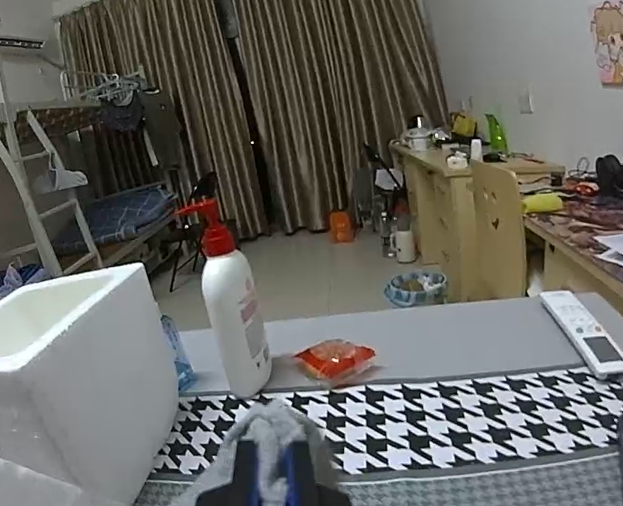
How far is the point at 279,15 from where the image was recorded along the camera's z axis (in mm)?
3429

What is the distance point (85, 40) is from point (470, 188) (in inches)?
151.05

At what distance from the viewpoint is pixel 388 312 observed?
0.557 metres

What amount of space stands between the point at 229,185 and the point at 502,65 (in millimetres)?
2590

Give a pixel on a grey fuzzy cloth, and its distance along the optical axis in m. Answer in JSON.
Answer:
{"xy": [270, 425], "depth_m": 0.122}

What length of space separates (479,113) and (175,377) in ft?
9.529

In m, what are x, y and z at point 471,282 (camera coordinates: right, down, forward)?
(0.711, 0.109, 1.836)

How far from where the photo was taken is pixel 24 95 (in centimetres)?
302.6

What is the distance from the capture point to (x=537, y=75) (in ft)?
5.717

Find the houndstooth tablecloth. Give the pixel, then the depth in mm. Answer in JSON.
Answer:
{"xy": [482, 412], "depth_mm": 346}

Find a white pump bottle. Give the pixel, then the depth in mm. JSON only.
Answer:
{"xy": [231, 320], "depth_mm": 397}

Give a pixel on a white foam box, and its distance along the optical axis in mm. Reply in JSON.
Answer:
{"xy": [58, 370], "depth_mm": 240}

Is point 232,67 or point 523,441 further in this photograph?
point 232,67

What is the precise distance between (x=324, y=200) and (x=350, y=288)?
149.5 centimetres

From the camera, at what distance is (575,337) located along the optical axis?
0.405 meters

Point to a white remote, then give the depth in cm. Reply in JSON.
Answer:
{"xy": [585, 334], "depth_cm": 40.4}

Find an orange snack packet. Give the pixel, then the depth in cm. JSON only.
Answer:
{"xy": [333, 358], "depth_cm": 42.8}

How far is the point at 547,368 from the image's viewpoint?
39.1 centimetres

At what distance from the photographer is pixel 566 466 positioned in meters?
0.265

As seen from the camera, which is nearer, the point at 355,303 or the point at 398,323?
the point at 398,323

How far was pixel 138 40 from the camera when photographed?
351.3 cm

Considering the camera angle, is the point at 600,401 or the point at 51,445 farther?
the point at 600,401

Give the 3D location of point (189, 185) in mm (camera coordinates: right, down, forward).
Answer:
(-1120, -664, 3940)
